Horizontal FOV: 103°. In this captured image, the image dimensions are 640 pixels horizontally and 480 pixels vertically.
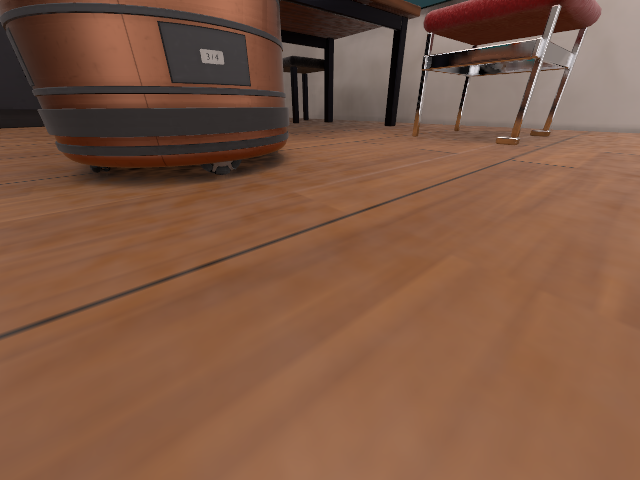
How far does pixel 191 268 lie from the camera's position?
27.1 cm

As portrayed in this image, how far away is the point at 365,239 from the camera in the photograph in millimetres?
326

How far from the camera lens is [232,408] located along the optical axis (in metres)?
0.14

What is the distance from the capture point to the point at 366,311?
0.21m

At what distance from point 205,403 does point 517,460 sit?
0.16m

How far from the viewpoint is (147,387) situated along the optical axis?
0.16 meters

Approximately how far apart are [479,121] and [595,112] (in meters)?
0.65

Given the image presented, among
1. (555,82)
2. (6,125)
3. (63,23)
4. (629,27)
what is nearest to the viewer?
(63,23)

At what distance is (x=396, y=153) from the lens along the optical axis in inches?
35.74

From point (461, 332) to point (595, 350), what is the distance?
0.09 meters

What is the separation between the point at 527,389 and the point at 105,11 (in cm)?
71.4

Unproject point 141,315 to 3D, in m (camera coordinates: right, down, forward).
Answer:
(-0.147, 0.062, 0.210)

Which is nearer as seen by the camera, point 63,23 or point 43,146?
point 63,23

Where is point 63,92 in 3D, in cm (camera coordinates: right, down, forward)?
(-47.8, -27.5, 47.6)

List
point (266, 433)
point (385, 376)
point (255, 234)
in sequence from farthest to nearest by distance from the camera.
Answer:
point (255, 234)
point (385, 376)
point (266, 433)

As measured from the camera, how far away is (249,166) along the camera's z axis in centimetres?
73.0

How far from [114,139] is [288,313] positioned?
1.798 feet

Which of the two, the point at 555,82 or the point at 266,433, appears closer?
the point at 266,433

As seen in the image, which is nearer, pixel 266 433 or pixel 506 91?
pixel 266 433

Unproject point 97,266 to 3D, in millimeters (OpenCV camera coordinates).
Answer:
(-240, 29, 275)

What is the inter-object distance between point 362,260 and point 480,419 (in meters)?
0.17

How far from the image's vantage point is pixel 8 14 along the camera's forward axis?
0.44 m

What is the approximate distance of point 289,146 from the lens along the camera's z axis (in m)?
1.09
